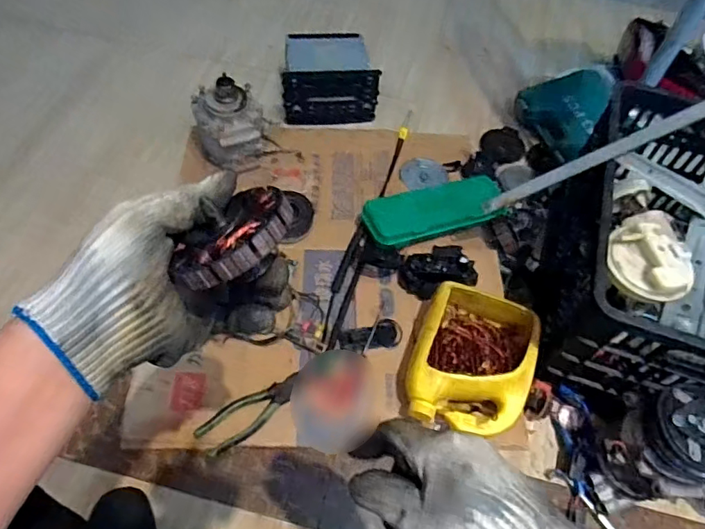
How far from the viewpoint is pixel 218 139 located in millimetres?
1020

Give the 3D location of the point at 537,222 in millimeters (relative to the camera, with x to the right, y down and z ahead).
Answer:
(378, -86, 1069)

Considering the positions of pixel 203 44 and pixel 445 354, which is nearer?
pixel 445 354

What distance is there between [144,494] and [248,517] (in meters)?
0.148

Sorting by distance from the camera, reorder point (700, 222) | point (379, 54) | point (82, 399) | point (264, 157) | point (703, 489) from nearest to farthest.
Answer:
point (82, 399) → point (703, 489) → point (700, 222) → point (264, 157) → point (379, 54)

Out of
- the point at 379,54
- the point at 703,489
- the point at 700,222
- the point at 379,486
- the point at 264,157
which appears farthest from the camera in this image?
the point at 379,54

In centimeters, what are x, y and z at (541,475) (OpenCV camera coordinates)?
(29.6, 33.0, 81.7)

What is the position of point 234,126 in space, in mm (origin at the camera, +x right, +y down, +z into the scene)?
(-232, -271, 1016)

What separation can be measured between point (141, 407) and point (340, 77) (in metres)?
0.777

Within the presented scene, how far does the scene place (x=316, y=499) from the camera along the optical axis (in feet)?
2.483

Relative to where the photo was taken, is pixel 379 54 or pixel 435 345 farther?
pixel 379 54

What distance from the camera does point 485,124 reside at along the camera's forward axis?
122.3cm

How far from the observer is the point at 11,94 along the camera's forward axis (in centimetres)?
126.4

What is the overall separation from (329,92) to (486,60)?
1.569 ft

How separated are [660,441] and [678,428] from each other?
0.031m

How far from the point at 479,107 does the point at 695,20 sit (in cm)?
44.2

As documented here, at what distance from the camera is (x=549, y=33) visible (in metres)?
1.466

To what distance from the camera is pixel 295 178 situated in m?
1.109

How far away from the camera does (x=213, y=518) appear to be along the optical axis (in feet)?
2.408

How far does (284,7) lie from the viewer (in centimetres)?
148.3

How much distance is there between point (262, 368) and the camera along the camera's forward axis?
0.833m

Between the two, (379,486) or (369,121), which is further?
(369,121)

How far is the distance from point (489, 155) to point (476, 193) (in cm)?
14.9
